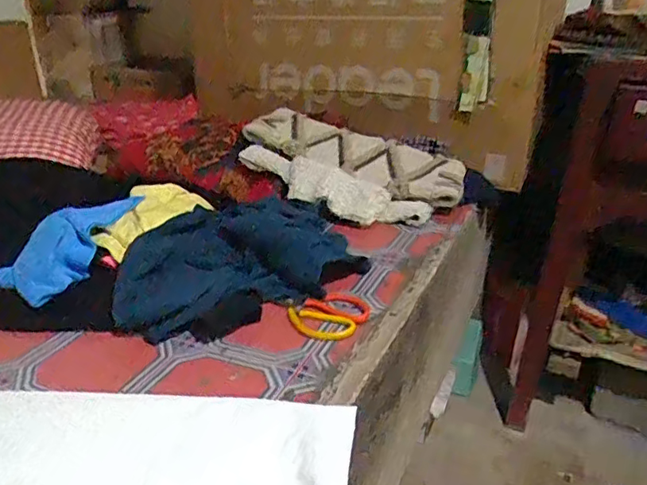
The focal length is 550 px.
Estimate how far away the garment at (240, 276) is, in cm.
87.4
